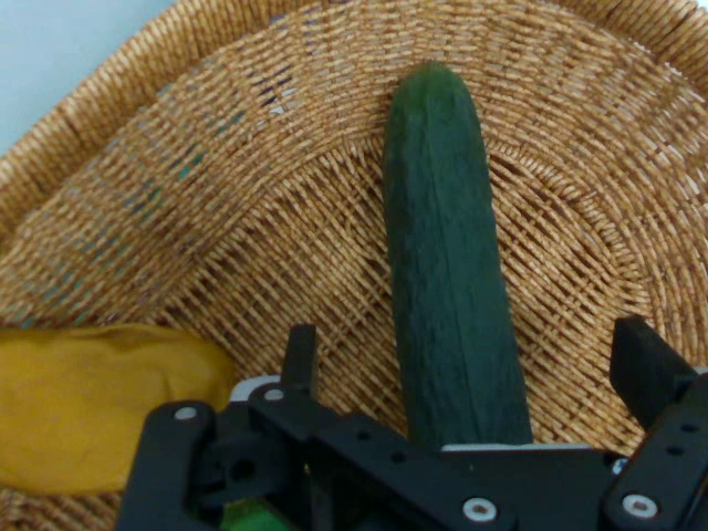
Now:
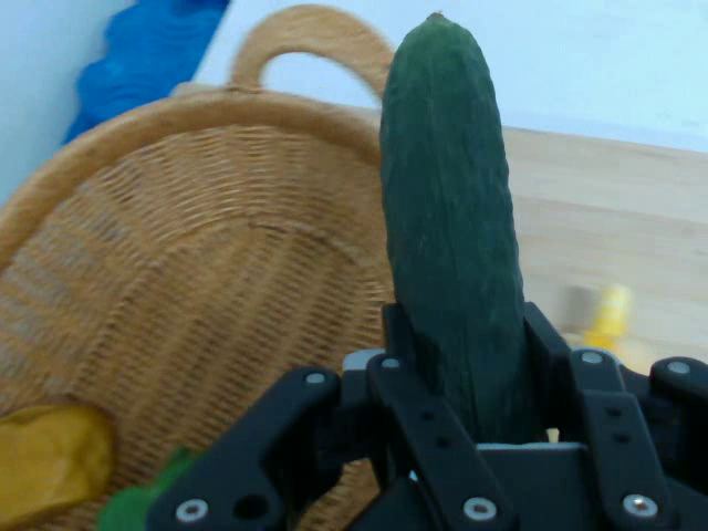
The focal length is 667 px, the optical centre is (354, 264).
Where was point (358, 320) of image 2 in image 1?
[604, 331]
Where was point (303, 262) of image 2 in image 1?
[538, 225]
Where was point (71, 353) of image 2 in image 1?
[188, 252]
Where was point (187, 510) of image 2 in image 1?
on the gripper
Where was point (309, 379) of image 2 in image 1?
on the gripper
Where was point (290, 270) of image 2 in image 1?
[516, 230]
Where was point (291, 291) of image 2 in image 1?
[511, 260]
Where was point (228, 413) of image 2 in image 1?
[388, 403]
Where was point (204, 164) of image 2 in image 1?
[446, 42]
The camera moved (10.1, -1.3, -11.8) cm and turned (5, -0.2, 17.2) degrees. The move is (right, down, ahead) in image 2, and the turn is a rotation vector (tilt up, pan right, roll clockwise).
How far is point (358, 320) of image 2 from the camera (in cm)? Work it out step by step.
In image 1: (604, 331)
Lens distortion: small
With the camera's turn undone = (604, 331) rotated by (-5, 0.2, -17.2) degrees = (626, 311)
Shift in x = 626 − 358 = 268 px
Pixels from centre = 626 − 354 = 272 px
Depth = (focal length × move right − pixels from centre × move ahead) / shift = (667 × 10.1 − 272 × (-11.8)) / 268 = (6736.7 − (-3209.6)) / 268 = 9946.3 / 268 = 37.1 cm
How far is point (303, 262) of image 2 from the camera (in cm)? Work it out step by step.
In image 1: (538, 225)
Lens distortion: small
With the camera's turn undone = (538, 225) rotated by (-5, 0.2, -17.2) degrees = (529, 230)
Shift in x = 529 − 303 = 226 px
Pixels from centre = 529 − 354 = 175 px
Depth = (focal length × move right − pixels from centre × move ahead) / shift = (667 × 10.1 − 175 × (-11.8)) / 226 = (6736.7 − (-2065)) / 226 = 8801.7 / 226 = 38.9 cm
